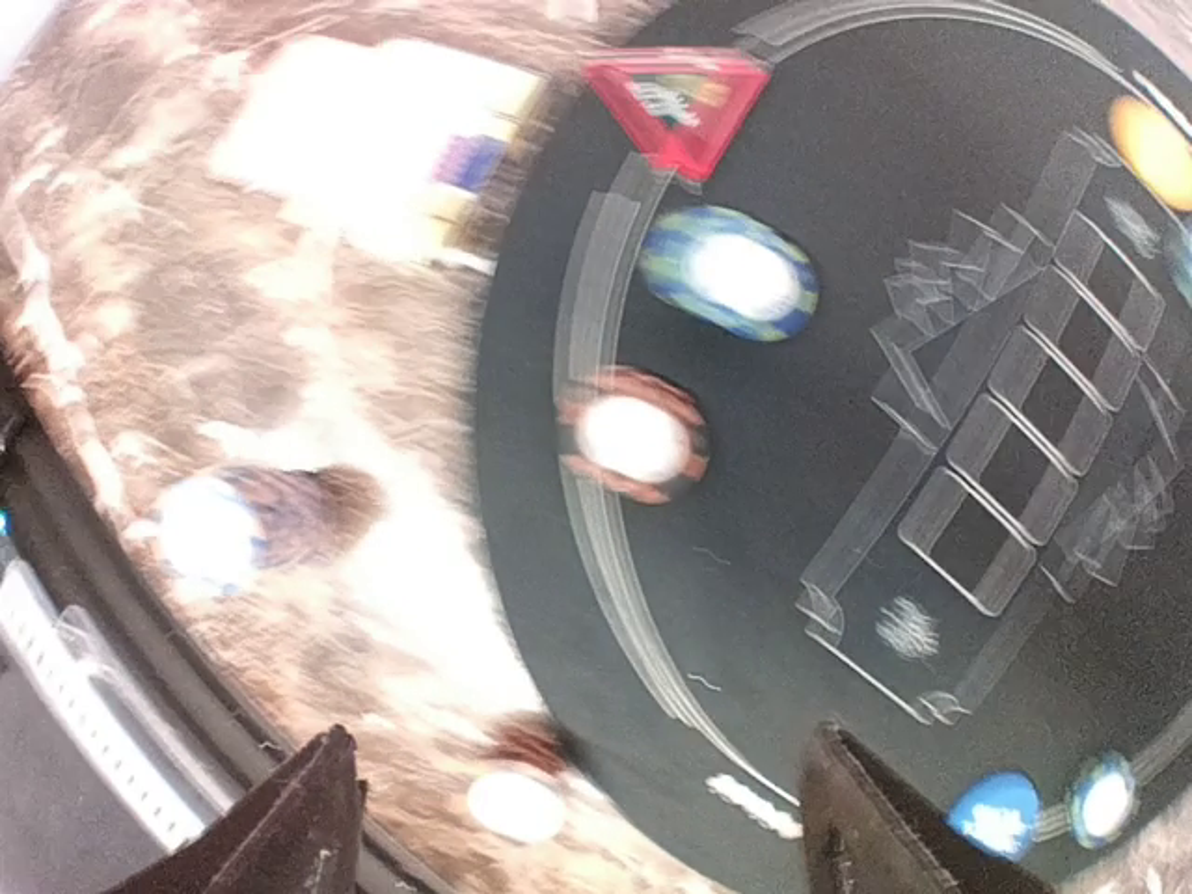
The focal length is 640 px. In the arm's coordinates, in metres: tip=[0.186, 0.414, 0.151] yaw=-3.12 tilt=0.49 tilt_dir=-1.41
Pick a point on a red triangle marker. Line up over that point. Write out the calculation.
Red triangle marker: pixel (680, 101)
Spot straight below the gripper: (610, 604)
Error right in the image ~ 0.031 m
Error up in the image ~ 0.195 m
Image right, in the arm's axes = (cos(yaw), sin(yaw)) = (cos(-3.12), sin(-3.12)) = (-1.000, -0.022)
Image up, in the arm's axes = (-sin(yaw), cos(yaw)) = (0.022, -1.000)
Move = error right * image right + error up * image up = 0.031 * (-1.000, -0.022) + 0.195 * (0.022, -1.000) = (-0.027, -0.196) m
Target = tip + move = (0.186, 0.414) + (-0.027, -0.196) = (0.159, 0.218) m
Length of the move = sqrt((-0.027)**2 + (-0.196)**2) = 0.198 m
Lined up before the move (within 0.02 m)? 0.198 >= 0.02, so no
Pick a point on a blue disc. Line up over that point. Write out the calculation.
Blue disc: pixel (714, 261)
Spot straight below the gripper: (610, 604)
Error right in the image ~ 0.038 m
Error up in the image ~ 0.120 m
Image right, in the arm's axes = (cos(yaw), sin(yaw)) = (cos(-3.12), sin(-3.12)) = (-1.000, -0.022)
Image up, in the arm's axes = (-sin(yaw), cos(yaw)) = (0.022, -1.000)
Move = error right * image right + error up * image up = 0.038 * (-1.000, -0.022) + 0.120 * (0.022, -1.000) = (-0.035, -0.121) m
Target = tip + move = (0.186, 0.414) + (-0.035, -0.121) = (0.151, 0.293) m
Length of the move = sqrt((-0.035)**2 + (-0.121)**2) = 0.126 m
Lined up before the move (within 0.02 m)? 0.126 >= 0.02, so no
